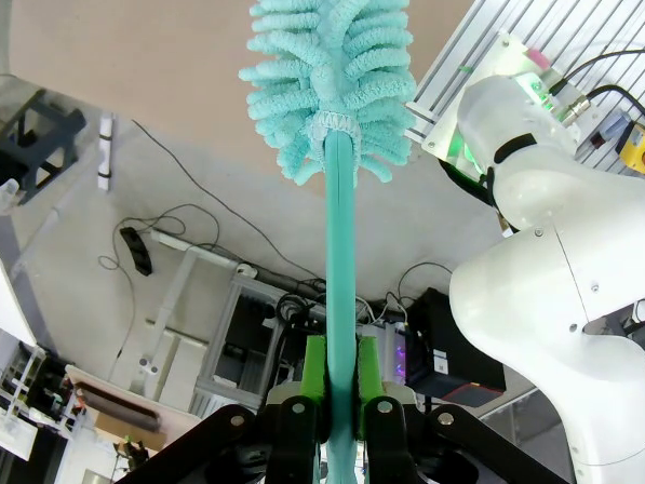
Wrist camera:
How far from the surface at 307,273 is the surface at 536,353?
a: 1735 millimeters b: 3040 millimeters
Answer: a: 1735 millimeters
How much distance separates the camera from the fluffy duster seen at 332,58?
a: 61 millimeters b: 133 millimeters c: 290 millimeters
Answer: b: 133 millimeters
Which is closest to the camera between the surface at 642,132 and the surface at 102,199?
a: the surface at 642,132 b: the surface at 102,199
Answer: a: the surface at 642,132
Checking: how far is the surface at 642,132 from the fluffy duster seen at 332,58?
a: 320 millimeters b: 661 millimeters c: 2814 millimeters d: 1364 millimeters
Answer: b: 661 millimeters
Check which of the surface at 307,273 and the surface at 536,353 is farther from the camera.
a: the surface at 536,353 b: the surface at 307,273
Answer: b: the surface at 307,273
The surface at 252,34 further away than the surface at 433,102?
a: No b: Yes
Answer: a: No
From the camera, how far is the surface at 191,27?
a: 602 millimeters b: 408 millimeters
Answer: b: 408 millimeters
